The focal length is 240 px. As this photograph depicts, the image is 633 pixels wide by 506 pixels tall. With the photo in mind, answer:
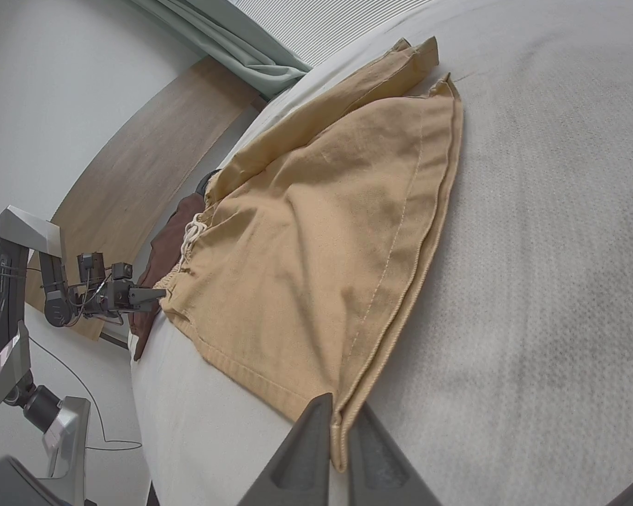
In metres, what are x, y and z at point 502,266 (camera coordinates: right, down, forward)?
(0.070, 0.004, 0.075)

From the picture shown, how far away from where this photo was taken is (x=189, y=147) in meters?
1.029

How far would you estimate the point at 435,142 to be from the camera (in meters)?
0.126

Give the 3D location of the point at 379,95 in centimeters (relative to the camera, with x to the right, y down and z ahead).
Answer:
(5.5, -14.4, 19.1)

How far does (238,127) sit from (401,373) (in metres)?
1.411

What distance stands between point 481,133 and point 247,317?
0.644 feet

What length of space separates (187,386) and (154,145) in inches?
44.49

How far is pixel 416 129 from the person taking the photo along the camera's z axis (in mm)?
142

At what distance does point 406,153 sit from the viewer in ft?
0.467

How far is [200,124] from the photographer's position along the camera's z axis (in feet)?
3.490

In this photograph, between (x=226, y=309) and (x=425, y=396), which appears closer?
(x=425, y=396)

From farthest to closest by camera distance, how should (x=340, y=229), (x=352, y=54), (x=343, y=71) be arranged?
(x=352, y=54), (x=343, y=71), (x=340, y=229)

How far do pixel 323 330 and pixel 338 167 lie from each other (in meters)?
0.127

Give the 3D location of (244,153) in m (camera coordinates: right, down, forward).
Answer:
(-0.095, -0.130, 0.296)

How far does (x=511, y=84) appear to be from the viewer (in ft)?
0.360

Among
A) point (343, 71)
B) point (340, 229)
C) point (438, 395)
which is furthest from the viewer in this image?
point (343, 71)

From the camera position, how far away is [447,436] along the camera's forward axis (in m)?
0.057

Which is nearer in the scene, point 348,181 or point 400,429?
point 400,429

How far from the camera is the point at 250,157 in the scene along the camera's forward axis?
11.54 inches

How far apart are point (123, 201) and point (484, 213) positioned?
3.815ft

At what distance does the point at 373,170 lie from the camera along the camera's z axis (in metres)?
0.156

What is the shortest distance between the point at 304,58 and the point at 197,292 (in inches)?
53.71

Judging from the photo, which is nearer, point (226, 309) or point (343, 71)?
point (226, 309)
